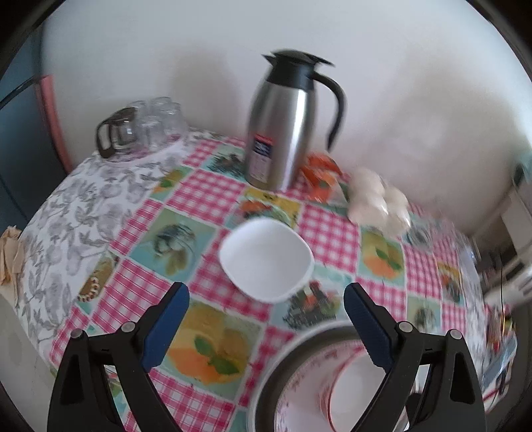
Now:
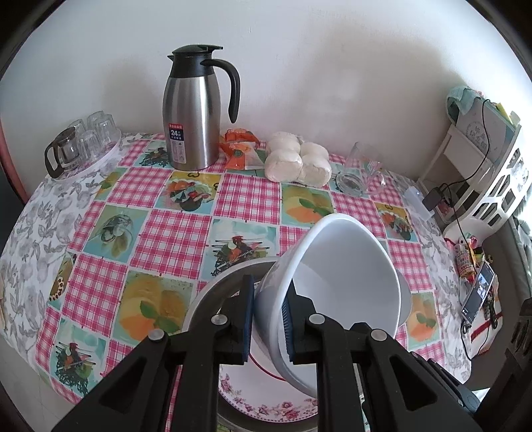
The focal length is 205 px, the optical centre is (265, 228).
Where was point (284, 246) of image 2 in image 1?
hidden
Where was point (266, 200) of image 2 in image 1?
[345, 244]
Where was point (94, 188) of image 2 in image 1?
[150, 183]
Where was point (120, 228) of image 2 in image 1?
[179, 241]
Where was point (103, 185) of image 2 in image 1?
[162, 183]
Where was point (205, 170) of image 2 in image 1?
[283, 193]
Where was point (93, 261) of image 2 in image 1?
[140, 273]
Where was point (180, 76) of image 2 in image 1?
[277, 82]
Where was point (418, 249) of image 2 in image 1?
[463, 313]
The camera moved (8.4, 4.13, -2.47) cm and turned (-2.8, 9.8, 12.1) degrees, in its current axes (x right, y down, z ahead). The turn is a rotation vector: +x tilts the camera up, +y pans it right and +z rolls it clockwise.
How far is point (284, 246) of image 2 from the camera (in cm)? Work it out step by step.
Same point in image 1: hidden, so can't triangulate
Depth: about 34.8 cm
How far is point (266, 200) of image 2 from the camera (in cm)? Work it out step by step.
Same point in image 1: (345, 244)
Lens distortion: too large to triangulate
Depth: about 40.0 cm
